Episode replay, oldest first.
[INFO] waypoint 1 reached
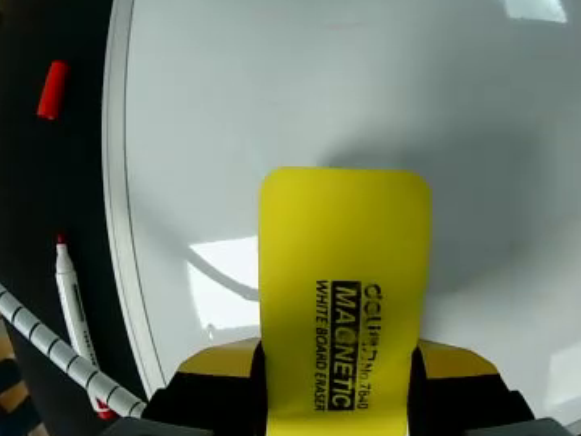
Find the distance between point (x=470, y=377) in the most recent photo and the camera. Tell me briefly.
I'd say 7.2 centimetres.
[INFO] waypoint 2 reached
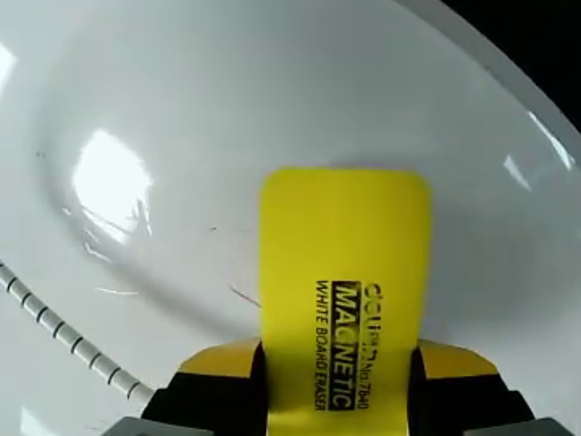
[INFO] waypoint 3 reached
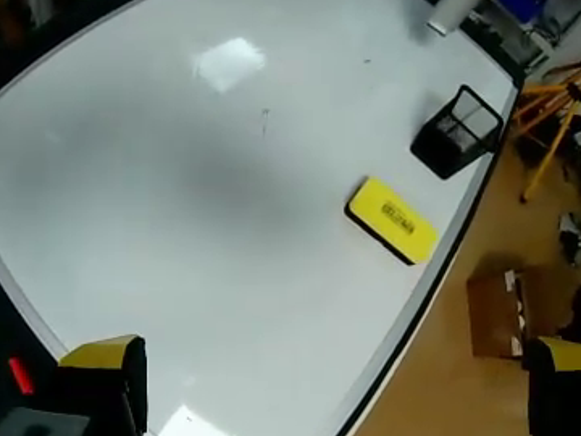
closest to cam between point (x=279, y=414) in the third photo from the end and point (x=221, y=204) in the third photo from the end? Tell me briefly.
Closer: point (x=279, y=414) in the third photo from the end
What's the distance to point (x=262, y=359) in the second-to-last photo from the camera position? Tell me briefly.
I'd estimate 9.2 centimetres.
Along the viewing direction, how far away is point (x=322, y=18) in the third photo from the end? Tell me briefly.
Close to 14.9 centimetres.
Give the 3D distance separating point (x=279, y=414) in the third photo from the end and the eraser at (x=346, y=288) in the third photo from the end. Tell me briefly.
About 4.7 centimetres apart.
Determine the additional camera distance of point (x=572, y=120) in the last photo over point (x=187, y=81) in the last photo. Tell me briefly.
That's about 104.0 centimetres.
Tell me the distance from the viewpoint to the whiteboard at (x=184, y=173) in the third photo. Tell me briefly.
The depth is 35.4 centimetres.
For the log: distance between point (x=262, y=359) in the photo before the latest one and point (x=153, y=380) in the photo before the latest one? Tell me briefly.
Around 10.6 centimetres.
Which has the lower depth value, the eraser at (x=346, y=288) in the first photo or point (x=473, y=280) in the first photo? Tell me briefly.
The nearer one is the eraser at (x=346, y=288) in the first photo.
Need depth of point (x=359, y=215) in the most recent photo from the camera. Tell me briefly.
36.7 centimetres.
